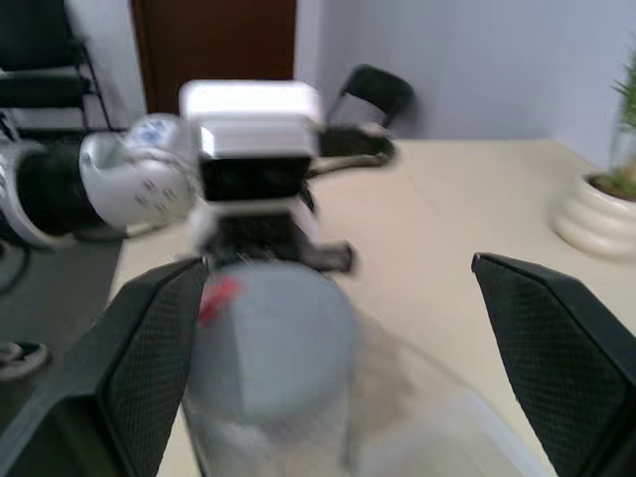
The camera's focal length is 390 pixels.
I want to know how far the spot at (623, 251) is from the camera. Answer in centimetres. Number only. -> 45.8
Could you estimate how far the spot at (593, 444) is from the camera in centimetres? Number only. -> 6.0
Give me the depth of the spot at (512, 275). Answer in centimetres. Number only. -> 8.4
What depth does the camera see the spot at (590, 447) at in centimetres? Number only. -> 6.1
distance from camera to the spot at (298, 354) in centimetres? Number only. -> 9.1
